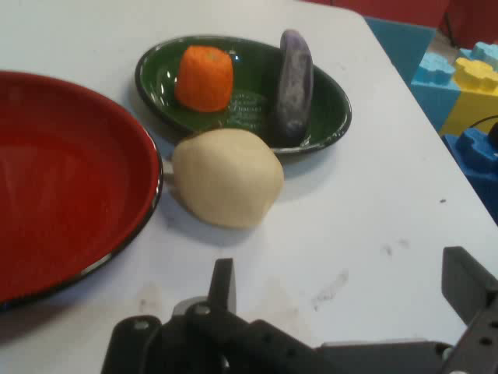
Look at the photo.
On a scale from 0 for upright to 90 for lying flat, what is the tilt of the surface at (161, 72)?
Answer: About 45°
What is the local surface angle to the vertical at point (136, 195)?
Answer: About 31°
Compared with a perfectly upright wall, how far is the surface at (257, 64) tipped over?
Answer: About 43°
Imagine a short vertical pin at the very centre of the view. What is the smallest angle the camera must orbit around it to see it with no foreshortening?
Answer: About 40°
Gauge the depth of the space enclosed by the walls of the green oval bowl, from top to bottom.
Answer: About 0.033 m
